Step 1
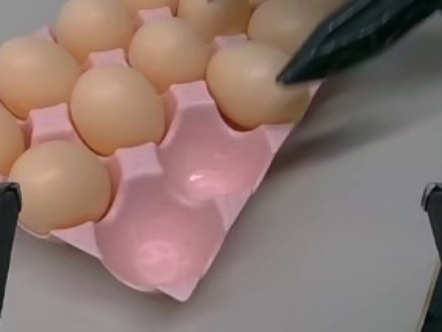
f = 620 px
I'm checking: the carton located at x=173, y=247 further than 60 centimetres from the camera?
nope
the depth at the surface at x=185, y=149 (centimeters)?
around 27.0 centimetres
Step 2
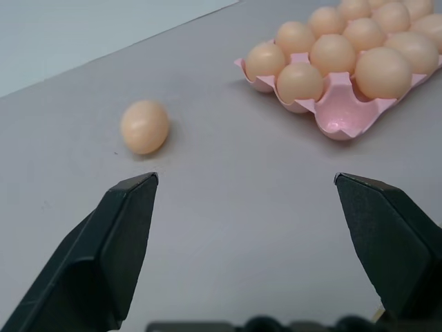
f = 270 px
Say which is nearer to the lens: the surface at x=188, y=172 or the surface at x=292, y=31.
the surface at x=188, y=172
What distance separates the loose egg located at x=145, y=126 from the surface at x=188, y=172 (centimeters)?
around 4.8 centimetres
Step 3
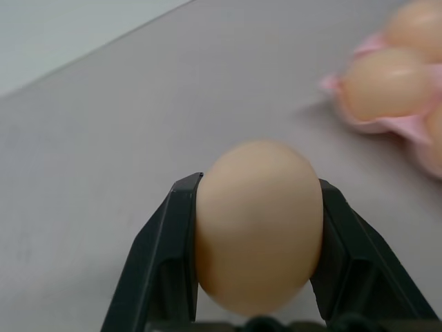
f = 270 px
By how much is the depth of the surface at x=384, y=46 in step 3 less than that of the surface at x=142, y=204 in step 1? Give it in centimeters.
9.7 centimetres
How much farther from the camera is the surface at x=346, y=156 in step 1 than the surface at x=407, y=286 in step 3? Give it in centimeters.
25.0 centimetres
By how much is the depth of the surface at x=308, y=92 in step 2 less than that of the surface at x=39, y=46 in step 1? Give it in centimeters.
4.8 centimetres
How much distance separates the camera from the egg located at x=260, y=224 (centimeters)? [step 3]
around 6.6 centimetres
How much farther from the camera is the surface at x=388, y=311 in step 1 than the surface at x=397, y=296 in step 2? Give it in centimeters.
18.1 centimetres
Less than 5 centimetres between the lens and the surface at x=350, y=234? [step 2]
nope
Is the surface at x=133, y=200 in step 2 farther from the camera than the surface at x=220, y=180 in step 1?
nope
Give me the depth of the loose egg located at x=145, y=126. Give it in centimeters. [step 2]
around 20.8 centimetres
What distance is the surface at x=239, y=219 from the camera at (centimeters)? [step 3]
around 6.7 centimetres
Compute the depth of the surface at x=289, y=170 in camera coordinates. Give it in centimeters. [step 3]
around 7.0 centimetres
